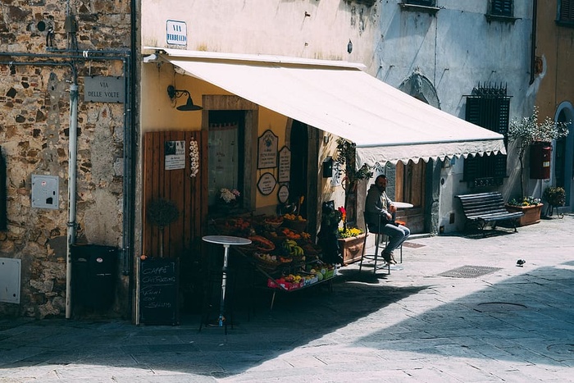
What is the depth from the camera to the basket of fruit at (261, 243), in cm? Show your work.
Edges: (248, 238), (275, 247)
Real size across the view ≈ 34.1 cm
Apparent size = √((275 - 248)² + (247 - 238)²) = 28 px
Focal length ≈ 960 px
Distance = focal length × real size / apparent size = 960 × 34.1 / 28 = 1169.1 cm
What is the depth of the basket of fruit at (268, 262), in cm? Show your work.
Edges: (255, 259), (280, 263)
Real size across the view ≈ 29.4 cm
Apparent size = √((280 - 255)² + (263 - 259)²) = 25 px
Distance = focal length × real size / apparent size = 960 × 29.4 / 25 = 1129.0 cm
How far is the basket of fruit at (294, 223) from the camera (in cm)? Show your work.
Edges: (282, 223), (307, 223)
Real size across the view ≈ 32.9 cm
Apparent size = 307 - 282 = 25 px
Distance = focal length × real size / apparent size = 960 × 32.9 / 25 = 1263.4 cm
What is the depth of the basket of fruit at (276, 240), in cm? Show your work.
Edges: (265, 237), (286, 237)
Real size across the view ≈ 25.7 cm
Apparent size = 286 - 265 = 21 px
Distance = focal length × real size / apparent size = 960 × 25.7 / 21 = 1174.9 cm
